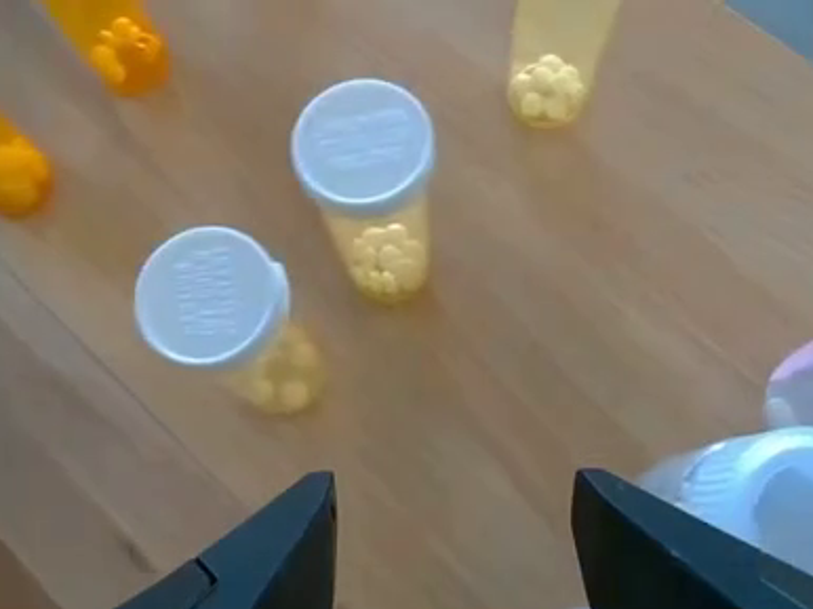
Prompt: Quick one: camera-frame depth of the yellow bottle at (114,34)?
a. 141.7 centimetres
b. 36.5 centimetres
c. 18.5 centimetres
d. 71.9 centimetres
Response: c. 18.5 centimetres

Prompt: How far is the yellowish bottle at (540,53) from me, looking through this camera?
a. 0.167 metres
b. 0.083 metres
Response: a. 0.167 metres

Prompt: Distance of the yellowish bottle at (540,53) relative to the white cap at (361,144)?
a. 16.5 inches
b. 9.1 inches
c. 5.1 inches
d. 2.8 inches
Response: d. 2.8 inches

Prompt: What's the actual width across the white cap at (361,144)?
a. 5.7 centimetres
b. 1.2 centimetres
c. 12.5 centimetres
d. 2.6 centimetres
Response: d. 2.6 centimetres

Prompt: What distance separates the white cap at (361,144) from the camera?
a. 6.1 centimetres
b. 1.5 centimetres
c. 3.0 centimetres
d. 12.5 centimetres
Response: d. 12.5 centimetres

